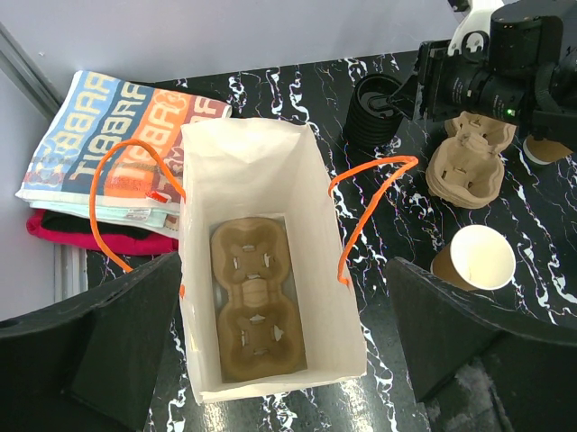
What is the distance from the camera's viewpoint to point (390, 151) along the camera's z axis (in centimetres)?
62.0

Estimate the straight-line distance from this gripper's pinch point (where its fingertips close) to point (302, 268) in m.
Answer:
0.28

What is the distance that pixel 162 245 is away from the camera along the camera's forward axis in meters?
0.50

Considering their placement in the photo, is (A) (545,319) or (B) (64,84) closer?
(A) (545,319)

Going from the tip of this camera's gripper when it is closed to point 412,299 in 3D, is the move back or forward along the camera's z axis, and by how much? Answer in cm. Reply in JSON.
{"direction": "back", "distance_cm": 2.9}

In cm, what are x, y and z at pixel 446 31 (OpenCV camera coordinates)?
(31.0, -37.2, 68.7)

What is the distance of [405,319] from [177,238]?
42.2 centimetres

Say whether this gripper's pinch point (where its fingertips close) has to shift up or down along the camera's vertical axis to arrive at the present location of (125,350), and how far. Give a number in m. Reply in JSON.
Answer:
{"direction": "down", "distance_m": 0.018}

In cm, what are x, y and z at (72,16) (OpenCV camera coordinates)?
(-30.7, -28.7, 49.1)

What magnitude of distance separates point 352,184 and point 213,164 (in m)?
0.30

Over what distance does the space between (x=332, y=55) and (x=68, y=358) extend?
2.332 ft

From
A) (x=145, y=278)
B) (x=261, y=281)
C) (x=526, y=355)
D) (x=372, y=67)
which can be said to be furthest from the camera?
(x=372, y=67)

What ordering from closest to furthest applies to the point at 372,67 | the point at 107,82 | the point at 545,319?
1. the point at 545,319
2. the point at 107,82
3. the point at 372,67

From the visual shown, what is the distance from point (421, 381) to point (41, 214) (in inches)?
21.91

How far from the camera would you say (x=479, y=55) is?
0.41m

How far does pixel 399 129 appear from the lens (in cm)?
64.0

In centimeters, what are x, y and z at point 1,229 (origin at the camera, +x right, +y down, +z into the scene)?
(-36.5, 1.2, 44.0)

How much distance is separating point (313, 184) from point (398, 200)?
0.991ft

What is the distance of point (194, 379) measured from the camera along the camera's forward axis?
0.23 m

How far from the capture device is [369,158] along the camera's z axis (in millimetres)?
611

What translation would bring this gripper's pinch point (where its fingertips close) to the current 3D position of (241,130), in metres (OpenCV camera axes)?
(-0.041, -0.096, 0.157)

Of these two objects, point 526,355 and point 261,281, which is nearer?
point 526,355

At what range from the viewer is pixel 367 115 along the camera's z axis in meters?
0.54

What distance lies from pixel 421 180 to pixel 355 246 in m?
0.17

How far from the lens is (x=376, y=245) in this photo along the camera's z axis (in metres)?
0.55

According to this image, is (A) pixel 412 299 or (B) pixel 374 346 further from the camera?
(B) pixel 374 346

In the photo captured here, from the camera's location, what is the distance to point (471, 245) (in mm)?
470
